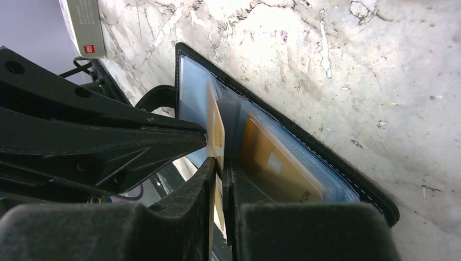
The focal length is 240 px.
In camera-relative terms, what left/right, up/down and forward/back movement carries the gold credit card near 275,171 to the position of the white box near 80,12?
left 8.4 inches, then up 6.7 inches, then forward 7.0 inches
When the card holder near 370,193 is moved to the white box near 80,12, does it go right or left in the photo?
left
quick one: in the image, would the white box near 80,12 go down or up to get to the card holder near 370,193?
down
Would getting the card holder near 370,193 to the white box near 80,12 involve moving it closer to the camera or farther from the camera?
farther
